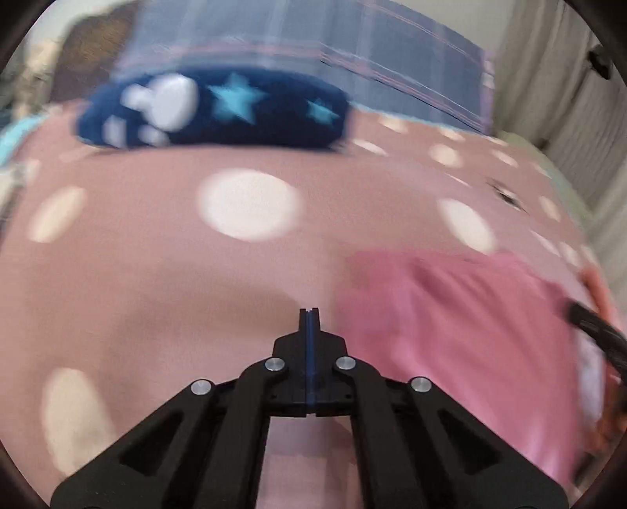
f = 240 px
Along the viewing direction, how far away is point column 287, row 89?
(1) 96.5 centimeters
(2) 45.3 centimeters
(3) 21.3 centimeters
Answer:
3
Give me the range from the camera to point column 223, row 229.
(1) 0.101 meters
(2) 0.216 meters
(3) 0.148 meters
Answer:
3
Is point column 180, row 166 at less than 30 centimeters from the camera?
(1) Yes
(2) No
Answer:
1
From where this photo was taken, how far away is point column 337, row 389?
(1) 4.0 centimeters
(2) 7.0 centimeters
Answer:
2
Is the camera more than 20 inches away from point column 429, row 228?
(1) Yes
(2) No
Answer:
2
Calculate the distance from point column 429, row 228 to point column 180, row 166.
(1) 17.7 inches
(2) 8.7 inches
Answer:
2
